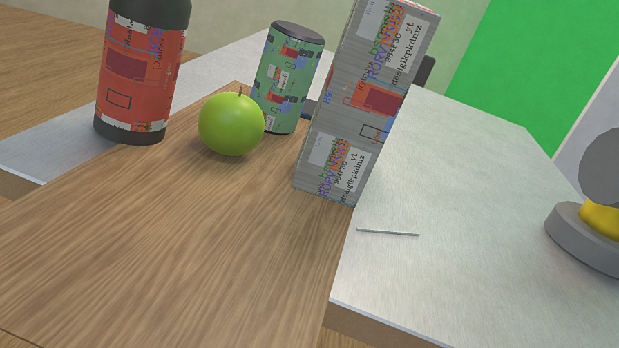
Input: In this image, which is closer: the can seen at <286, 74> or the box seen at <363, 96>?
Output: The box
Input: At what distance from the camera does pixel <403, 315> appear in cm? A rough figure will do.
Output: Roughly 34 cm
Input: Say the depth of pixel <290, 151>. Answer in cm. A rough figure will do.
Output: Roughly 53 cm
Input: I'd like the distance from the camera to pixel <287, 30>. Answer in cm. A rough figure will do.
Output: Roughly 50 cm
